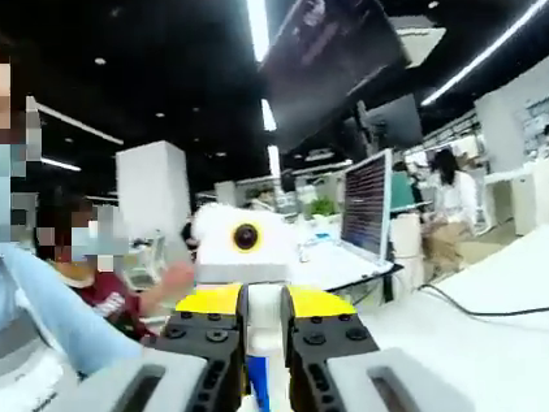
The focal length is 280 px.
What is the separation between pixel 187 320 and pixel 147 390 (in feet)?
0.096

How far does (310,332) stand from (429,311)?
2.056 feet

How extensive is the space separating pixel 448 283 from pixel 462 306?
0.544ft

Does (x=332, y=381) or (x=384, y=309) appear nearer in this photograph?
(x=332, y=381)

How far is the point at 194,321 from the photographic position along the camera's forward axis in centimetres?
7.8

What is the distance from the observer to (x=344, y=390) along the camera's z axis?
0.171 feet

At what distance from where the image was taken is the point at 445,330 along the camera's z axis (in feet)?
1.432

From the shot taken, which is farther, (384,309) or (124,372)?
(384,309)

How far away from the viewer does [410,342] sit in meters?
0.447

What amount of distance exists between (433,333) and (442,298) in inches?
6.93

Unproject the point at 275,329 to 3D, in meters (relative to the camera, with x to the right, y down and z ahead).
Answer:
(0.001, 0.055, 0.115)

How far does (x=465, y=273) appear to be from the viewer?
67.5cm

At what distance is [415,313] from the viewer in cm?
55.9

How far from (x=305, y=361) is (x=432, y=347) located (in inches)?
19.38

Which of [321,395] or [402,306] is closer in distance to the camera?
[321,395]

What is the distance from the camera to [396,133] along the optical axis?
199.6 centimetres

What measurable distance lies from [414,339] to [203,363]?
0.543 m

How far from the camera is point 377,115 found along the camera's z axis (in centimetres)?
197.7

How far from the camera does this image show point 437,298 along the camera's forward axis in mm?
594

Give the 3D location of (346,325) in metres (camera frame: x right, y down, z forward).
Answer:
(0.023, 0.038, 0.079)

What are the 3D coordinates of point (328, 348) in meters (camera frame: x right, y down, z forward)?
(0.015, 0.041, 0.069)
